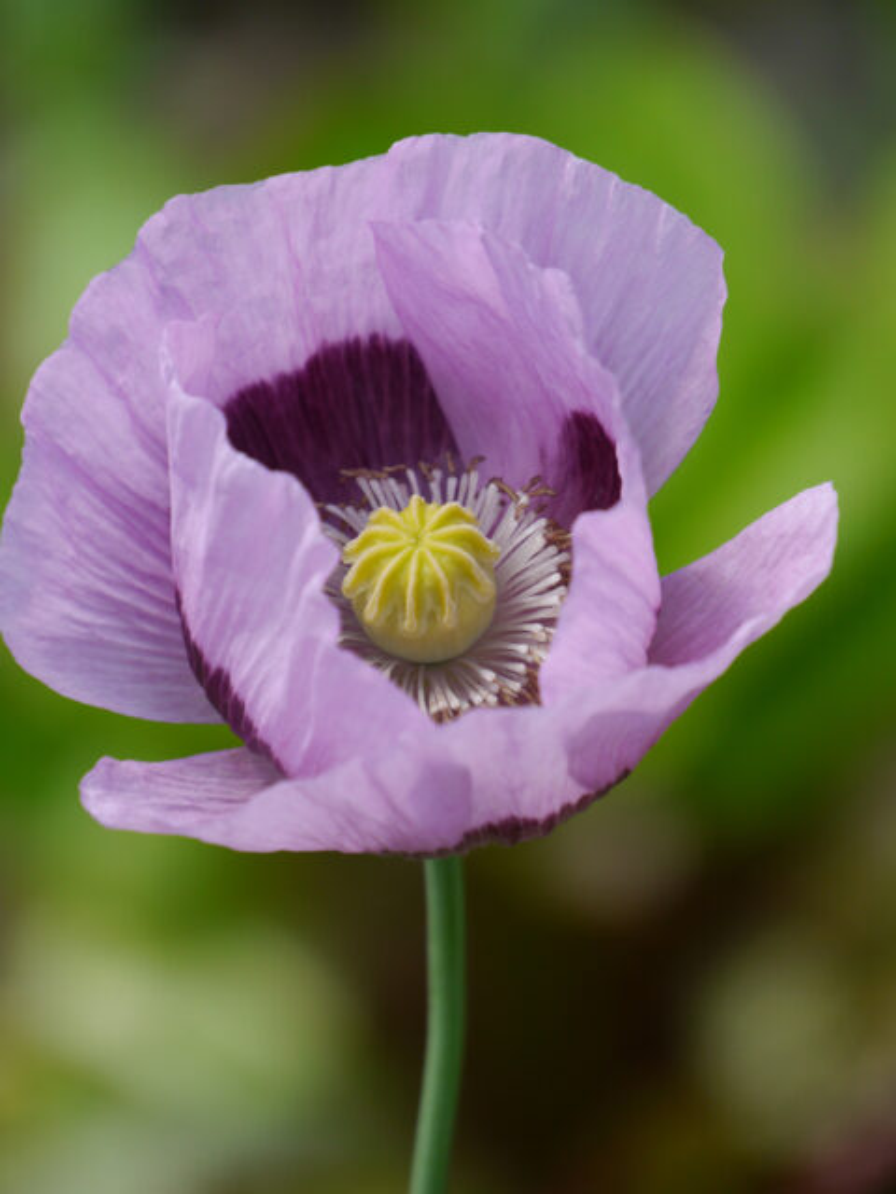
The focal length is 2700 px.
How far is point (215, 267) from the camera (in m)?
0.338
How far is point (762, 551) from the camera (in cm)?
32.8
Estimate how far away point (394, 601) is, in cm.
35.5
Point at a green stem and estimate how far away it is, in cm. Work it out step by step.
Location: (443, 1027)
Opposite edges: (432, 1191), (454, 855)
Span in pixels = sqrt((454 - 432)^2 + (1191 - 855)^2) = 337 px
Actual span ≈ 4.1 cm
Depth = focal length * actual span / span in pixels = 2700 * 4.1 / 337 = 32.8 cm
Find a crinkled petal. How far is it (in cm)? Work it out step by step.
Location: (497, 743)
Opposite edges: (105, 821), (827, 569)
Span in pixels = sqrt((827 - 105)^2 + (821 - 569)^2) = 765 px
Actual span ≈ 8.7 cm
Depth = focal length * actual span / span in pixels = 2700 * 8.7 / 765 = 30.7 cm
